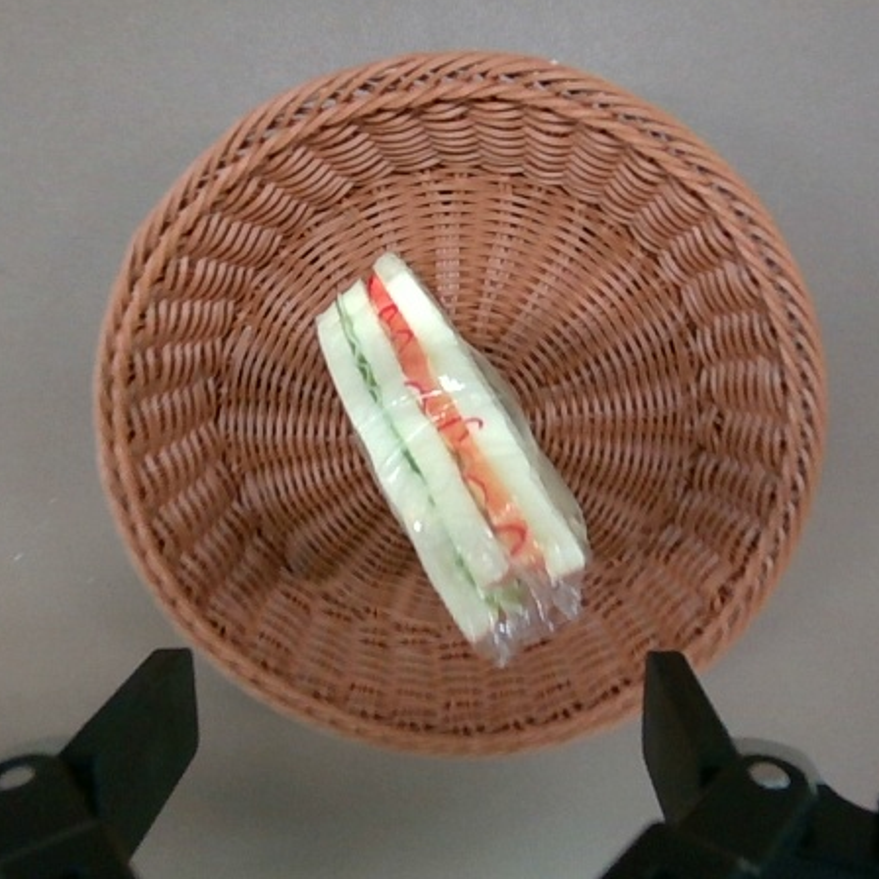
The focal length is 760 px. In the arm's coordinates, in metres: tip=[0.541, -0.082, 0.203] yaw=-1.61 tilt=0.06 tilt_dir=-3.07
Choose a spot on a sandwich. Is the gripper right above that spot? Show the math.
Sandwich: pixel (448, 452)
Where the gripper would land: (442, 513)
Error right in the picture ≈ 0.002 m
Error up in the picture ≈ 0.017 m
Picture right, in the arm's axes = (cos(yaw), sin(yaw)) = (cos(-1.61), sin(-1.61)) = (-0.039, -0.999)
Picture up, in the arm's axes = (-sin(yaw), cos(yaw)) = (0.999, -0.039)
Move = error right · picture right + error up · picture up = 0.002 · (-0.039, -0.999) + 0.017 · (0.999, -0.039) = (0.017, -0.003) m
New position = tip + move = (0.541, -0.082) + (0.017, -0.003) = (0.558, -0.085) m
Distance to move = √(0.017² + (-0.003)²) = 0.017 m
Lined up (within 0.02 m)? 0.017 < 0.02, so yes
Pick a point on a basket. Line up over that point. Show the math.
Basket: pixel (242, 526)
Where the gripper would land: (442, 513)
Error right in the picture ≈ -0.097 m
Error up in the picture ≈ -0.041 m
Picture right, in the arm's axes = (cos(yaw), sin(yaw)) = (cos(-1.61), sin(-1.61)) = (-0.039, -0.999)
Picture up, in the arm's axes = (-sin(yaw), cos(yaw)) = (0.999, -0.039)
Move = error right · picture right + error up · picture up = -0.097 · (-0.039, -0.999) + (-0.041) · (0.999, -0.039) = (-0.037, 0.099) m
New position = tip + move = (0.541, -0.082) + (-0.037, 0.099) = (0.504, 0.017) m
Distance to move = √((-0.037)² + 0.099²) = 0.106 m
Lined up before moving (within 0.02 m)? 0.106 ≥ 0.02, so no
